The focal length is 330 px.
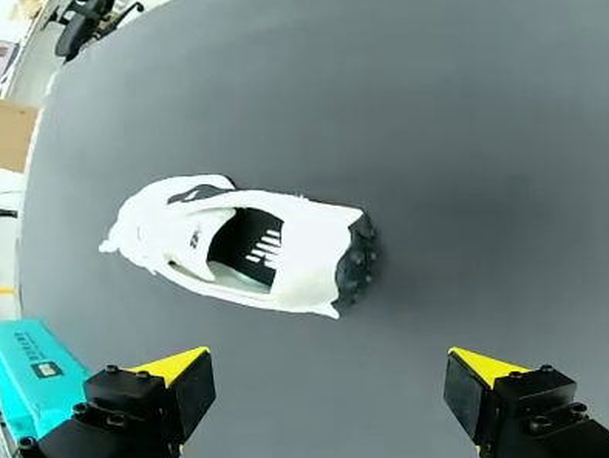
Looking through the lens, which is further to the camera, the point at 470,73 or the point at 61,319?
the point at 61,319

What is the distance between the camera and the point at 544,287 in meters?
0.205

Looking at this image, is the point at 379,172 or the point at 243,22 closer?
the point at 379,172

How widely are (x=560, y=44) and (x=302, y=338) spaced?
382 mm

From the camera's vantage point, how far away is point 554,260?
0.204 meters

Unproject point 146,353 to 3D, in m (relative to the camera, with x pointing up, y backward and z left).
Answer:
(-0.166, -0.383, 0.217)

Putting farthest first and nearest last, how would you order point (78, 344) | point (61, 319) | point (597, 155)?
1. point (61, 319)
2. point (78, 344)
3. point (597, 155)

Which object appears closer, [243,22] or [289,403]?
[289,403]

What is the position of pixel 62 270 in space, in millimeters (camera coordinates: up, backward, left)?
(-79, -516, 484)

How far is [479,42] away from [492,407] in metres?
0.305

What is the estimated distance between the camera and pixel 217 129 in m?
0.355

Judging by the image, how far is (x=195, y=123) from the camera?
372 mm

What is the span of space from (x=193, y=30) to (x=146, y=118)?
5.87 inches

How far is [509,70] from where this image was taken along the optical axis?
0.743 ft

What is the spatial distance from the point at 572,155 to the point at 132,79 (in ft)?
2.005

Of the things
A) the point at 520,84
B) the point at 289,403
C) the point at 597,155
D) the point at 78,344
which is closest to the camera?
the point at 597,155

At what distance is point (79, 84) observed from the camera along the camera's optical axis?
0.578m

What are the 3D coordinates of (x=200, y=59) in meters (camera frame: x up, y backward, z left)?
(0.228, -0.385, 0.145)

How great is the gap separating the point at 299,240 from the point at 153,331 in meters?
0.296

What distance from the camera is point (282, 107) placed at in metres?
0.320

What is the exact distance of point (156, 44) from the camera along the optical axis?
442 mm

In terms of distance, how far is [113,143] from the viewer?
45.7 centimetres

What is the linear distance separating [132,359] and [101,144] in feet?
1.170
